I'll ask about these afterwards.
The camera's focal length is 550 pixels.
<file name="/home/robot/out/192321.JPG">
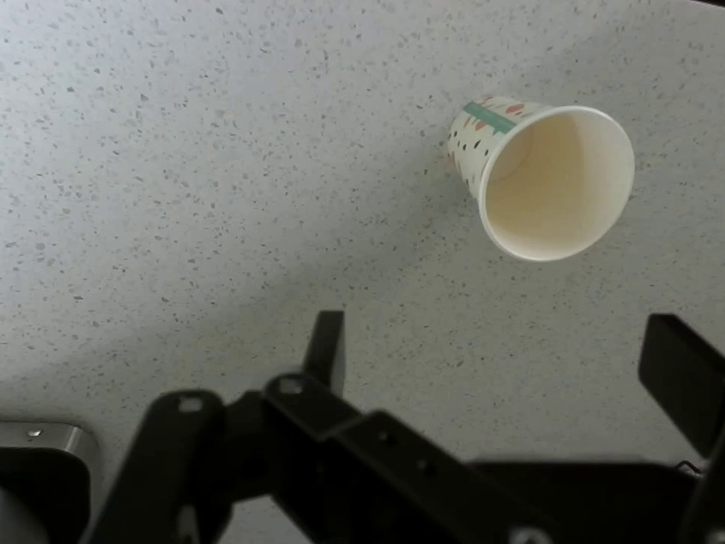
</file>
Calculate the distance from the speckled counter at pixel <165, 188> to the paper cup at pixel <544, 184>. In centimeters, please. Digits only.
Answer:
25.3
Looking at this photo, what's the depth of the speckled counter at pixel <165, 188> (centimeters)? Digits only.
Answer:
37.6
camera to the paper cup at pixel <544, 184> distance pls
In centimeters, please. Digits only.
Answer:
36.9
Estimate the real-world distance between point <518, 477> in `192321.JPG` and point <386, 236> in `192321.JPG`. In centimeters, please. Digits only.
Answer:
33.1
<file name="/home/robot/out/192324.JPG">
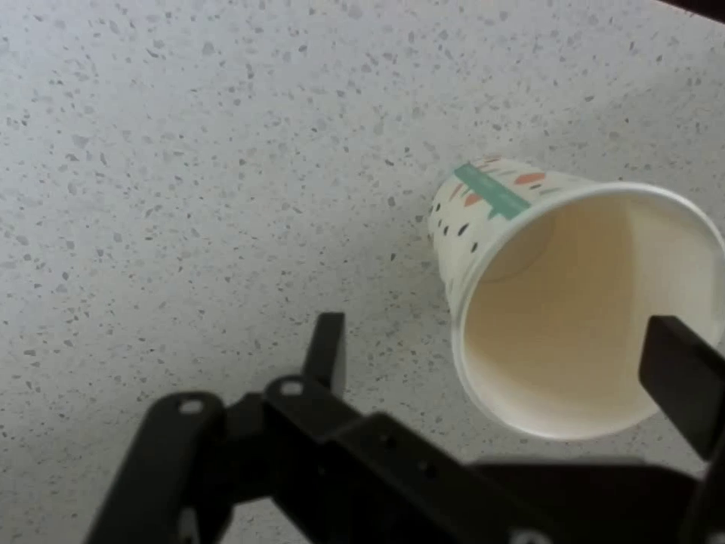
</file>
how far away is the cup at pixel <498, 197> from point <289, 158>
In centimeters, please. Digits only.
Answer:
10.4
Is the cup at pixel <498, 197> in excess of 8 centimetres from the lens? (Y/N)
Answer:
Y
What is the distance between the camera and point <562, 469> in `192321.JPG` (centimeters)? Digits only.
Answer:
9.3
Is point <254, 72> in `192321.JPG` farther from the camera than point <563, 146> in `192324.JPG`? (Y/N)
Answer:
Y
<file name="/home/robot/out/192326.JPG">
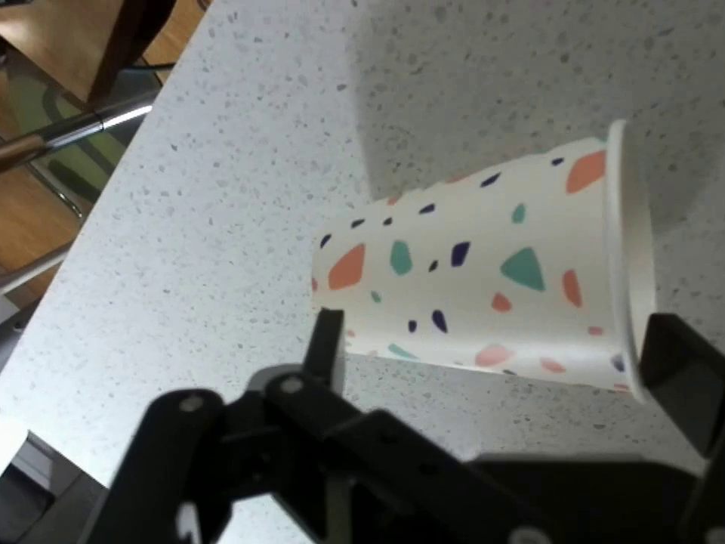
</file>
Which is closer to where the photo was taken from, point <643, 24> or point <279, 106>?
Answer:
point <643, 24>
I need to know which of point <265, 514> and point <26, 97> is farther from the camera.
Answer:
point <26, 97>
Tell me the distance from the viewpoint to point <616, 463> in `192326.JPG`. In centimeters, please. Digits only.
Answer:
9.4
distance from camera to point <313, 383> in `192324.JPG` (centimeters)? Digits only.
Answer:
11.7
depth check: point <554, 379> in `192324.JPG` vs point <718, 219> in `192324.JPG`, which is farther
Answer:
point <718, 219> in `192324.JPG`
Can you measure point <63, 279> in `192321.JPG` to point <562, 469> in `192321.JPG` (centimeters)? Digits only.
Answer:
38.6
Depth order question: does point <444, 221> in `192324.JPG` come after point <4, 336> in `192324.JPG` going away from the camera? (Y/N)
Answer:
N
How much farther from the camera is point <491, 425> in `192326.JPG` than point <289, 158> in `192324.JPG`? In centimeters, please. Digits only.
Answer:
4.3
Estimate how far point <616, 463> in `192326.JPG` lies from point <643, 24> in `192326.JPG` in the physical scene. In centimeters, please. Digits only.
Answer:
15.2
